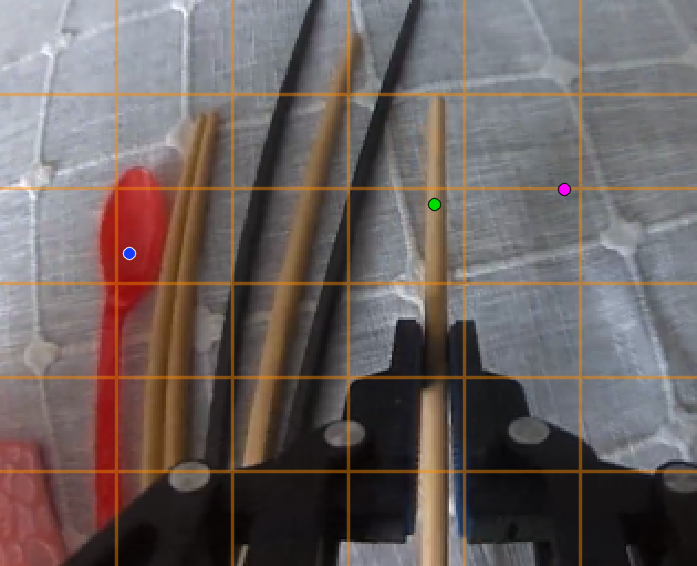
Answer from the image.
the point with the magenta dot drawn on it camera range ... 15.6 cm
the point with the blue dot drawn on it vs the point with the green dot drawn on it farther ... the point with the blue dot drawn on it
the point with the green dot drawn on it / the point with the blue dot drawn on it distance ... 10.3 cm
